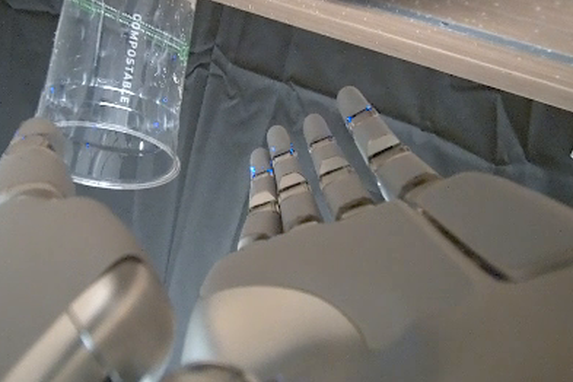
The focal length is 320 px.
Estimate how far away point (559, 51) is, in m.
0.15
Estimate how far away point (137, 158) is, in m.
0.18
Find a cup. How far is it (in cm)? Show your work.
Position in the image: (114, 83)
Opposite edges: (54, 41), (187, 55)
Apparent size = sqrt((187 - 54)^2 + (55 - 41)^2) = 134 px
True size: about 7.0 cm
Distance = focal length * true size / apparent size = 320 * 7.0 / 134 = 16.7 cm
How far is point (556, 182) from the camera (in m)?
0.39
